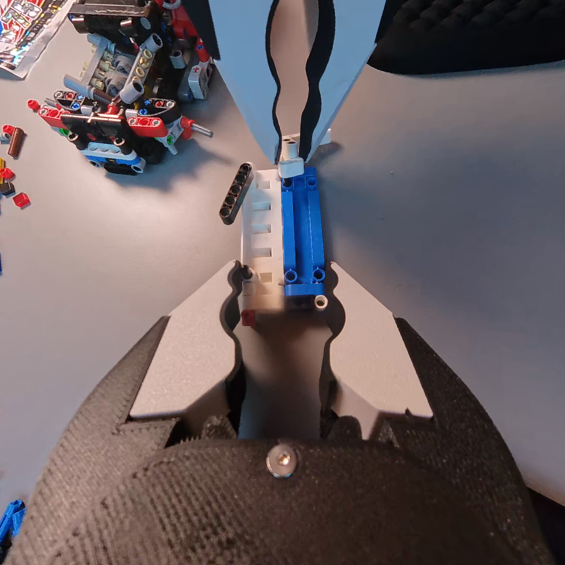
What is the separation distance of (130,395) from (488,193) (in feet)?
0.71

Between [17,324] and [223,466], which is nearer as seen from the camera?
[223,466]

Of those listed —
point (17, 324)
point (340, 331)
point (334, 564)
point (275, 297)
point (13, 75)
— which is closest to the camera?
point (334, 564)

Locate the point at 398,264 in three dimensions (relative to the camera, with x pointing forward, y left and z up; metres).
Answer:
(0.154, -0.071, 0.010)

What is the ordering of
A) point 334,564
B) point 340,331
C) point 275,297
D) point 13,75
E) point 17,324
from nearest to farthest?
point 334,564 → point 340,331 → point 275,297 → point 17,324 → point 13,75

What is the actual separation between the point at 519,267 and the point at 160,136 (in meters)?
0.24

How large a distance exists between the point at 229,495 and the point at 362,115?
226mm

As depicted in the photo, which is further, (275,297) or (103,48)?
(103,48)

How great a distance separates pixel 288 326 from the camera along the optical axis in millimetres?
147

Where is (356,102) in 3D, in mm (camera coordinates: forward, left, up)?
(192, -56, 134)

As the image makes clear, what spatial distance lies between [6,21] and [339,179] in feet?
1.10

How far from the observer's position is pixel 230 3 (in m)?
0.09

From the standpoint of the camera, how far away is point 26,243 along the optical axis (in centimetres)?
17.5

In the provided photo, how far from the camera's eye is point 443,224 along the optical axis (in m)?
0.16

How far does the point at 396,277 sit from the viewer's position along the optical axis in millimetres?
151

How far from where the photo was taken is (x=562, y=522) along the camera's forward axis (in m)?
0.10

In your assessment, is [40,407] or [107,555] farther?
[40,407]

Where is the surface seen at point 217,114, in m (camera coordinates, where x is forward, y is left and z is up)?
(0.198, 0.050, 0.129)

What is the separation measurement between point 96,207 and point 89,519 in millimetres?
193

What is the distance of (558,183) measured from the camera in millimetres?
161

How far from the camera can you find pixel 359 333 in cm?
8.6

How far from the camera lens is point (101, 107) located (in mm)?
171

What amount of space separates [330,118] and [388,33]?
4.77 inches
